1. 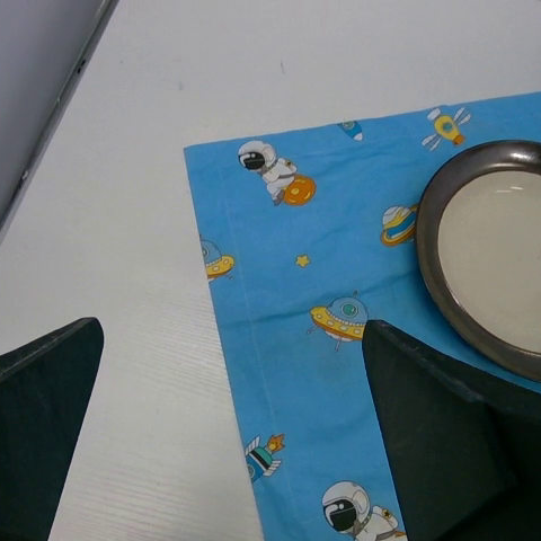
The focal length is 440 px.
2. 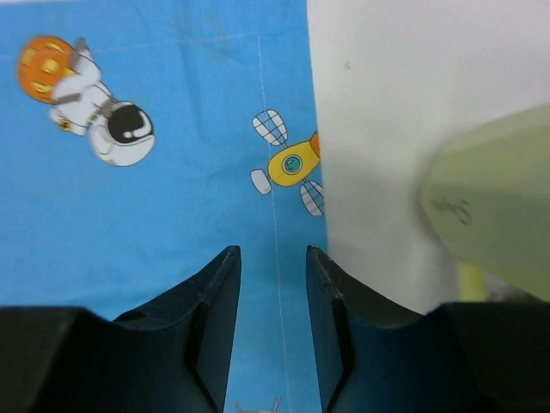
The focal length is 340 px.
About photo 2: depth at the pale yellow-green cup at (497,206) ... 0.127 metres.
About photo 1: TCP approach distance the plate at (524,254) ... 0.187 metres.
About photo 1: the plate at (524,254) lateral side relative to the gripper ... Right.
